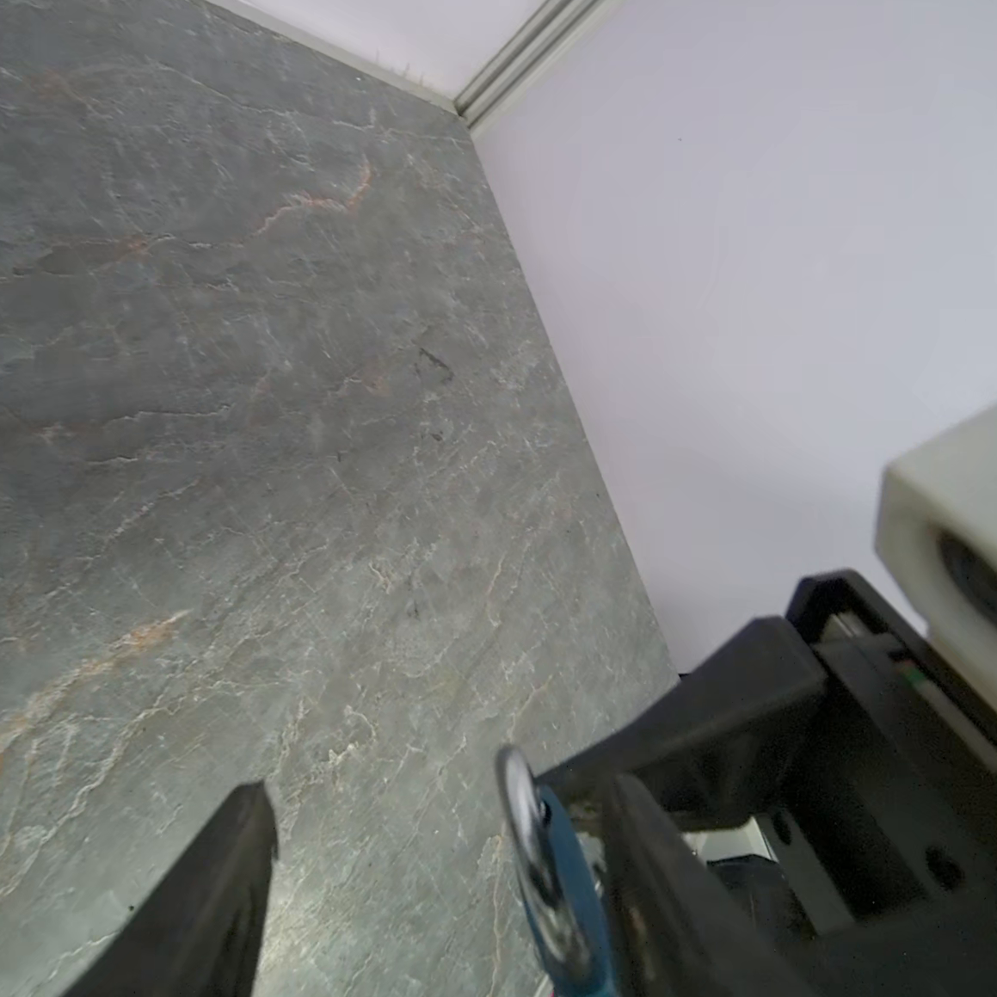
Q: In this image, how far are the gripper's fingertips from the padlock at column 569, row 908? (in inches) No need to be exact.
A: 2 in
